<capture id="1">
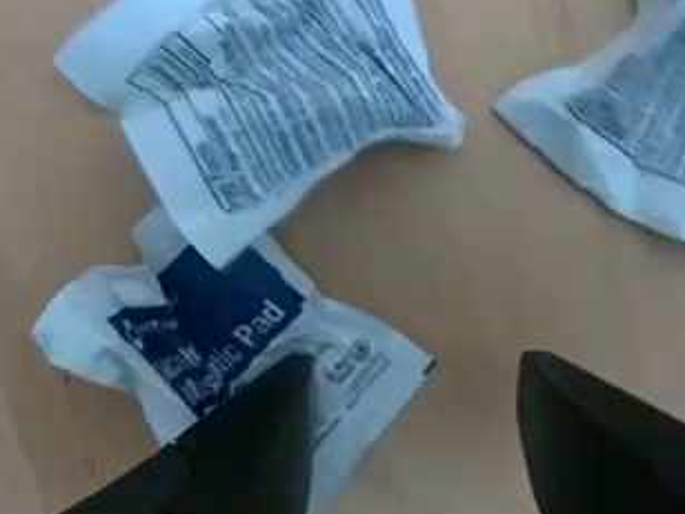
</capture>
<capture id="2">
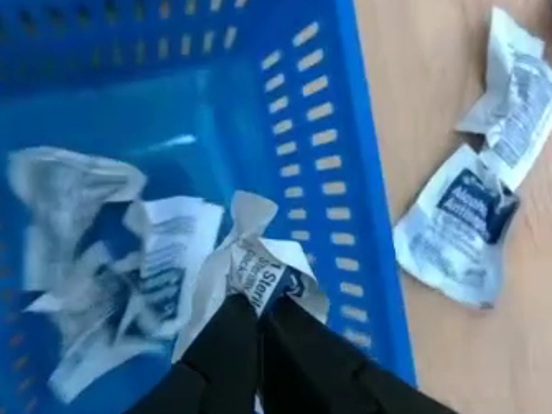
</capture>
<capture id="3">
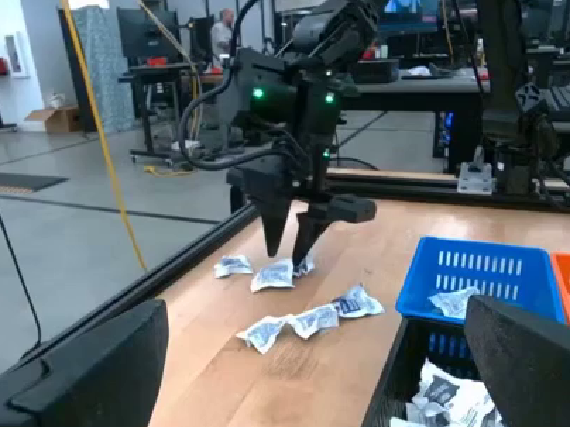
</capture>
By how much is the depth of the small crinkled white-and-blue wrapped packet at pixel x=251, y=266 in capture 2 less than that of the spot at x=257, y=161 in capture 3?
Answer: 14.9 inches.
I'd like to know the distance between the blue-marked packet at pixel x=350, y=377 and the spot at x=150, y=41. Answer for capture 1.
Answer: About 2.2 inches.
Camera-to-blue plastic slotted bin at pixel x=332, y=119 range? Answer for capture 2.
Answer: About 5.6 inches.
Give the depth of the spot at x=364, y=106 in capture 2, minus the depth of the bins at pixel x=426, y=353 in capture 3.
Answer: -8.3 inches.
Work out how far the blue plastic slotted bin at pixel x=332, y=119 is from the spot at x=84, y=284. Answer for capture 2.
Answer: About 3.6 inches.
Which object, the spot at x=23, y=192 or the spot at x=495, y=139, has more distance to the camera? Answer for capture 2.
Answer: The spot at x=495, y=139.
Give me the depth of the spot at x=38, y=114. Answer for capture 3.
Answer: About 179.9 inches.
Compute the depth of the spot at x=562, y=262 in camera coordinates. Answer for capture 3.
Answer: About 16.8 inches.
